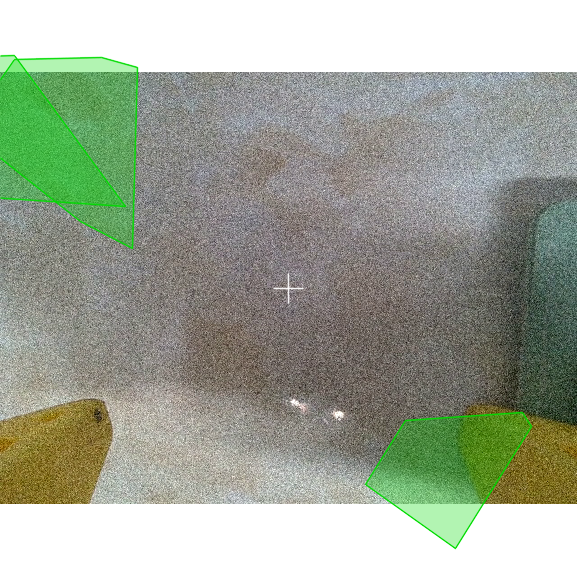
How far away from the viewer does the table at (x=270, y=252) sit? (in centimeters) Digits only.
9.8
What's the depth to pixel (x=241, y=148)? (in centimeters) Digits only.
9.5
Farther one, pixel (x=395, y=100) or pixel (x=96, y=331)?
pixel (x=96, y=331)
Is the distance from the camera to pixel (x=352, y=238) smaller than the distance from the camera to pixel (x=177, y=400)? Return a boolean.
true
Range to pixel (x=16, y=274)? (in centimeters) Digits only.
12.1
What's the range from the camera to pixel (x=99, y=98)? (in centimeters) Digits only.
10.3
